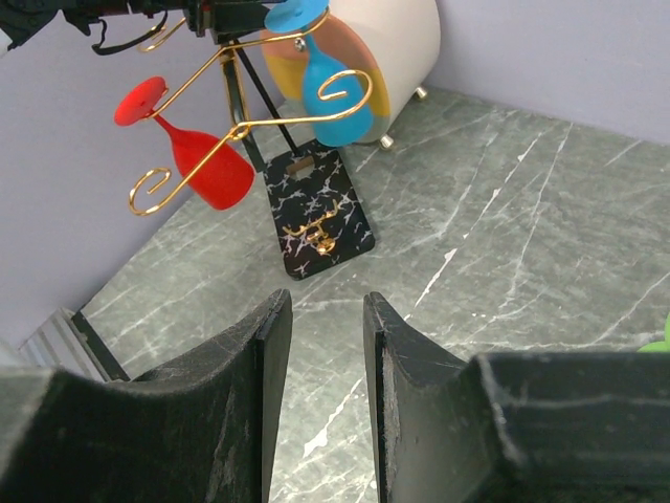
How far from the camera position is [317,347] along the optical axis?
0.55m

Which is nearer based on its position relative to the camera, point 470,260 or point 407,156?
point 470,260

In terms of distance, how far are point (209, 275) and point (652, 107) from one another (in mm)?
677

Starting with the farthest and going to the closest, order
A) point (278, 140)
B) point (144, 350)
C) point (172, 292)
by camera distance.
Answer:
point (278, 140)
point (172, 292)
point (144, 350)

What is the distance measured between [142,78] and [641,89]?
740mm

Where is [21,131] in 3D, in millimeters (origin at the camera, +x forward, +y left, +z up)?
(596, 471, 171)

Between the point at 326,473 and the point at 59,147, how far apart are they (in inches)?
24.40

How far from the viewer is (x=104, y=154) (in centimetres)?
69.2

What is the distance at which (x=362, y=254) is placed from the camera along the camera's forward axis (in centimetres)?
60.8

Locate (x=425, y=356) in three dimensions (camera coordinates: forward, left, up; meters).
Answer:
(0.083, -0.017, -0.022)

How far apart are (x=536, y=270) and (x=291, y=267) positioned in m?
0.33

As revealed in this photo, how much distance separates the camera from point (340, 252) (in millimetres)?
601

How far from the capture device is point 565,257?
0.51m

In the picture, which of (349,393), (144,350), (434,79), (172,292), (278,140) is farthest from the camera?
(278,140)

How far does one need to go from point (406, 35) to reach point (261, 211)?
0.36m

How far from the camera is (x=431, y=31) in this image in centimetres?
61.8

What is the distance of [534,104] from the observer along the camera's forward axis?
641 mm

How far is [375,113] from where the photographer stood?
613mm

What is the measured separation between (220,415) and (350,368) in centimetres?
47.1

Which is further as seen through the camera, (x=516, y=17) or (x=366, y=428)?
(x=516, y=17)

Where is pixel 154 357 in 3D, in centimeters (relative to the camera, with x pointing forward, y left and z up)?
(62.8, 28.9, -16.8)

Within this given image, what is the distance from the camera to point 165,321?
659 millimetres

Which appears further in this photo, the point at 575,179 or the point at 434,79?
the point at 434,79
